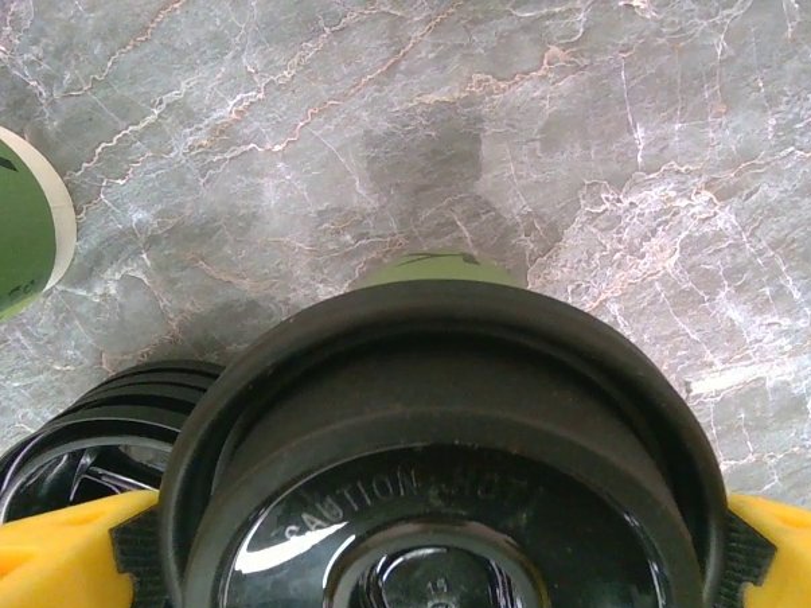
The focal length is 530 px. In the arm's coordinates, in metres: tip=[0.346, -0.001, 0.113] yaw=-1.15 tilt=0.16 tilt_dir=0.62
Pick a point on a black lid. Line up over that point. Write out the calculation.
Black lid: pixel (445, 498)
Where the gripper would land: (437, 516)
Error right in the image ≈ 0.001 m
Error up in the image ≈ 0.020 m
Image right, in the arm's axes = (cos(yaw), sin(yaw)) = (cos(-1.15), sin(-1.15)) = (0.408, -0.913)
Image up, in the arm's axes = (-sin(yaw), cos(yaw)) = (0.913, 0.408)
Move = error right × image right + error up × image up = 0.001 × (0.408, -0.913) + 0.020 × (0.913, 0.408) = (0.019, 0.007) m
Goal = tip + move = (0.346, -0.001) + (0.019, 0.007) = (0.365, 0.006) m
Distance to move = √(0.019² + 0.007²) = 0.02025 m
Lined up to begin with (within 0.02 m)? 0.02025 ≥ 0.02, so no
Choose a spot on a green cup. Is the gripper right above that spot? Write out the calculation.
Green cup: pixel (28, 222)
Where the gripper would land: (437, 516)
Error right in the image ≈ -0.121 m
Error up in the image ≈ 0.043 m
Image right, in the arm's axes = (cos(yaw), sin(yaw)) = (cos(-1.15), sin(-1.15)) = (0.408, -0.913)
Image up, in the arm's axes = (-sin(yaw), cos(yaw)) = (0.913, 0.408)
Move = error right × image right + error up × image up = -0.121 × (0.408, -0.913) + 0.043 × (0.913, 0.408) = (-0.010, 0.128) m
Goal = tip + move = (0.346, -0.001) + (-0.010, 0.128) = (0.336, 0.127) m
Distance to move = √((-0.010)² + 0.128²) = 0.128 m
Lined up (within 0.02 m)? 0.128 ≥ 0.02, so no
